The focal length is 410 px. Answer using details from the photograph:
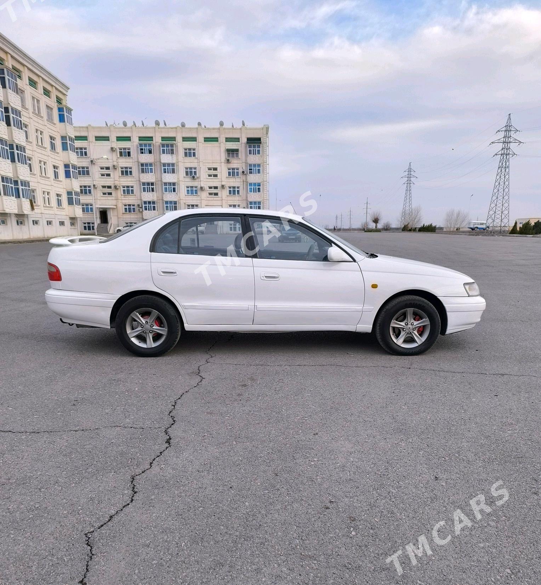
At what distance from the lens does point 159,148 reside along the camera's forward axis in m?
65.9

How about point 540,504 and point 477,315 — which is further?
point 477,315

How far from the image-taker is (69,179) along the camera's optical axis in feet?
159

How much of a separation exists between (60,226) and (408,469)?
51.8 metres

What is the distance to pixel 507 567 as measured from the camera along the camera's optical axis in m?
1.89

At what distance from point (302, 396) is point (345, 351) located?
4.96ft

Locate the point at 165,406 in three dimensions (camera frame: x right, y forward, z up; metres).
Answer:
(-0.91, 3.52, -0.99)

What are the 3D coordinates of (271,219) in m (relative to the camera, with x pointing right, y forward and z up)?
(0.01, 4.89, 0.89)

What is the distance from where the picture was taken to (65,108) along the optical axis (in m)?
46.9

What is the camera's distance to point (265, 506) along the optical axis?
90.1 inches

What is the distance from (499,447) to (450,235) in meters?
55.3

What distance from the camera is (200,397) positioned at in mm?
3711

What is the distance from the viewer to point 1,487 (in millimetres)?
2434

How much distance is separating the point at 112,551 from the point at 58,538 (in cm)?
31

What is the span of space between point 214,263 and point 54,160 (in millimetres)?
49407

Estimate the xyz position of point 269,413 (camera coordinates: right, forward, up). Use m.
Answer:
(-0.01, 3.39, -1.01)

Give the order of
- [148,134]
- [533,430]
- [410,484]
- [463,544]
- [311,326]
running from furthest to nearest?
[148,134]
[311,326]
[533,430]
[410,484]
[463,544]

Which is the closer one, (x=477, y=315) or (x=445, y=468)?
(x=445, y=468)

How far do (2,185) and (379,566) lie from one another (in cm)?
4177

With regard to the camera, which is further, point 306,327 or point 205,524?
point 306,327

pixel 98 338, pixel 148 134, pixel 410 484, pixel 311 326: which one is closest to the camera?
pixel 410 484

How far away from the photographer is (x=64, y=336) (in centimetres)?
575

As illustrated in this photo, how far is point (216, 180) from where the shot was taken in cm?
6756
